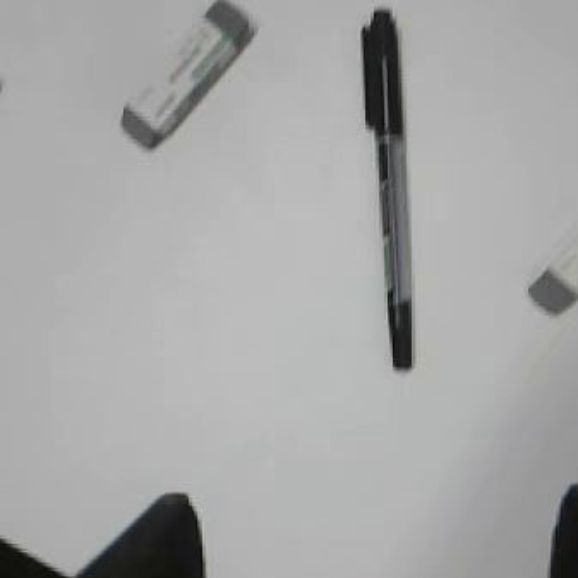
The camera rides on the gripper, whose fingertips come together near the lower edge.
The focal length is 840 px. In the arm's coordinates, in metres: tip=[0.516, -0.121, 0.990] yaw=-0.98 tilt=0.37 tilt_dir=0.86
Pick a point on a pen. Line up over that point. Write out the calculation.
Pen: at (378, 35)
Going straight down, the gripper lands at: (425, 408)
Gap right in the image: about -0.017 m
Gap up in the image: about 0.139 m
Image right, in the arm's axes = (cos(yaw), sin(yaw)) = (cos(-0.98), sin(-0.98)) = (0.557, -0.830)
Image up, in the arm's axes = (-sin(yaw), cos(yaw)) = (0.830, 0.557)
Move = gap right * image right + gap up * image up = -0.017 * (0.557, -0.830) + 0.139 * (0.830, 0.557) = (0.106, 0.092) m
Target = tip + move = (0.516, -0.121) + (0.106, 0.092) = (0.622, -0.029) m
Distance to move = sqrt(0.106^2 + 0.092^2) = 0.140 m
Lined up before the move (within 0.02 m)? 0.140 >= 0.02, so no
